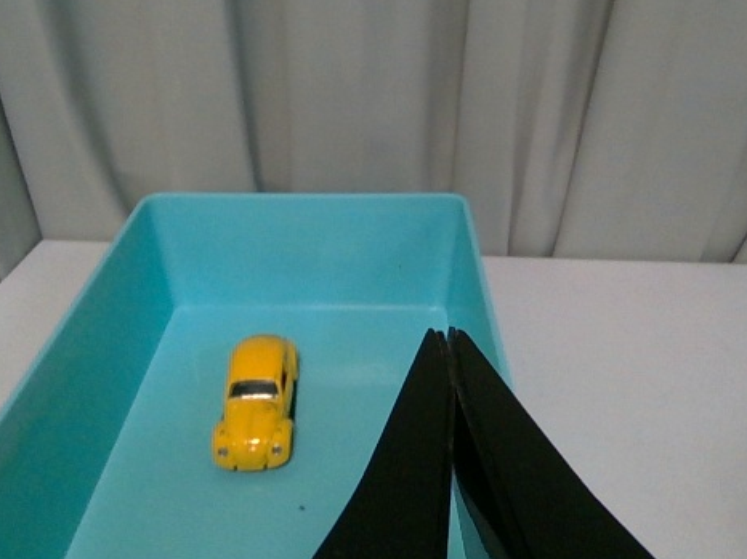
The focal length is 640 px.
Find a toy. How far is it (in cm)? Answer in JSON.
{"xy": [254, 431], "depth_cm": 37.6}
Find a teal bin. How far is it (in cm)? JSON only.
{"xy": [93, 478], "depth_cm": 37.1}
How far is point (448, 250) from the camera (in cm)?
49.4
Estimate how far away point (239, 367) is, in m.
0.412
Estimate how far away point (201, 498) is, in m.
0.368
